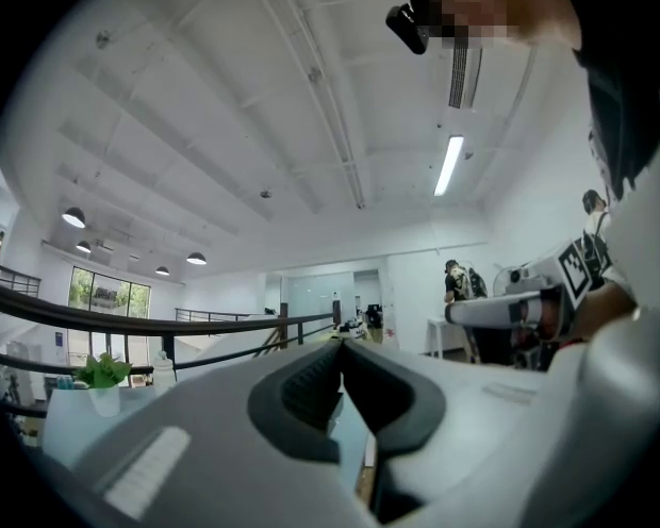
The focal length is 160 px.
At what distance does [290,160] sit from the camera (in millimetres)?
2652

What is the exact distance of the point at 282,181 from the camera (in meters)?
3.18

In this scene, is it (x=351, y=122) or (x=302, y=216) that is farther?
(x=302, y=216)

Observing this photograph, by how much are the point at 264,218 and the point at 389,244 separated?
343.0 cm

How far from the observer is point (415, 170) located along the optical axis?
260.2 cm

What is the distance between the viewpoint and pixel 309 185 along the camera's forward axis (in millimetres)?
3351

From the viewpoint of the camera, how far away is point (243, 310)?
432.0 centimetres

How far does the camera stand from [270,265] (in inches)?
165.47

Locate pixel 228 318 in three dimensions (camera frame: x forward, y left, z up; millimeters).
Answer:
(4474, 3199, -1730)

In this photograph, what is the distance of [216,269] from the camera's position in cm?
489.1

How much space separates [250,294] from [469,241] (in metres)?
5.73

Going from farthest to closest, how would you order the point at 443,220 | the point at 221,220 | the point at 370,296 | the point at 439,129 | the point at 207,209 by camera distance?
the point at 370,296 → the point at 221,220 → the point at 207,209 → the point at 443,220 → the point at 439,129

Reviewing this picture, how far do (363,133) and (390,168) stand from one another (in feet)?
3.01

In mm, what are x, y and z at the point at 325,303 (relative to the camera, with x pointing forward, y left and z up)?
(5503, 171, -1395)

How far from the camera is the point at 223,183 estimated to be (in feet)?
9.65

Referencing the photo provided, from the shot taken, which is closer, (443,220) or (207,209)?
(443,220)

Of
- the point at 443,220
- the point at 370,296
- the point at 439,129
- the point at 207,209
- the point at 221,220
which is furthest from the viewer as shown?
the point at 370,296

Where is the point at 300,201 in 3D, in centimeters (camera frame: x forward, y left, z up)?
(387.4, 75.0, 157.8)

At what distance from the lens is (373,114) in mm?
1692

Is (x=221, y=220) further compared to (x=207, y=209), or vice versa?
(x=221, y=220)

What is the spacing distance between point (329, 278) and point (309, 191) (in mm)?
3135

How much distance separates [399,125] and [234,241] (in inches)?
210.10

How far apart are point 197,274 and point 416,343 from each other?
7.35m
